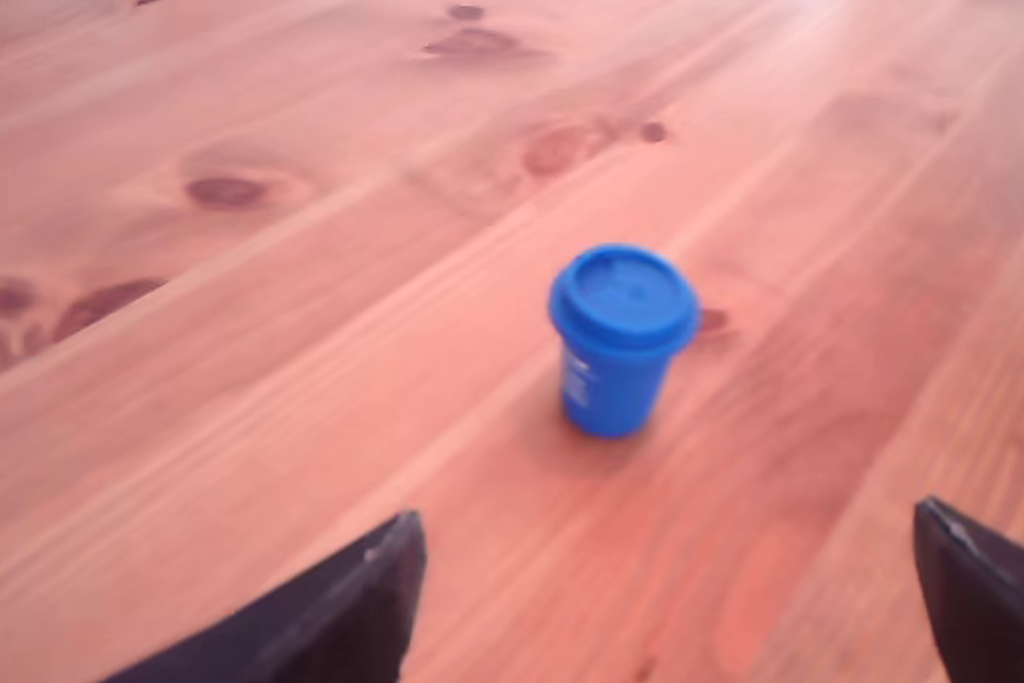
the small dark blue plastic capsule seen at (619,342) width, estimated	1.2 inches
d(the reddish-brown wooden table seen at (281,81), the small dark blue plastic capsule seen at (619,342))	7.9 inches
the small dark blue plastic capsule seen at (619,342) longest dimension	1.9 inches
